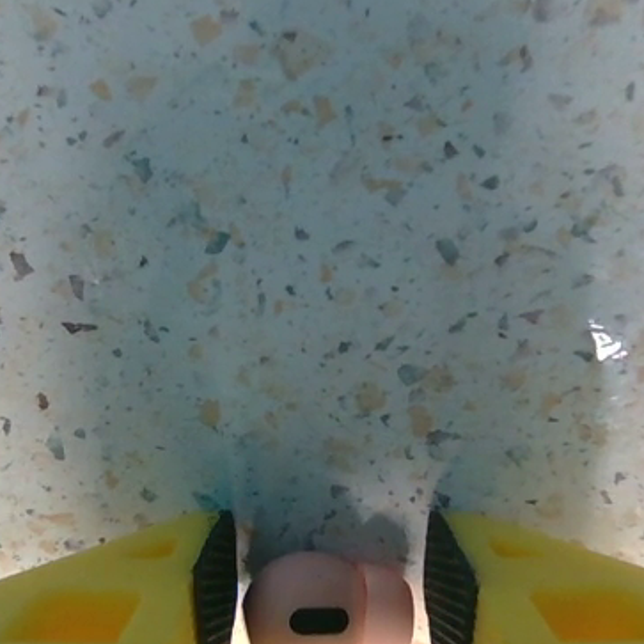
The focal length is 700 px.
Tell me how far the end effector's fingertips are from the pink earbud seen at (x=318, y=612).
1.0 centimeters
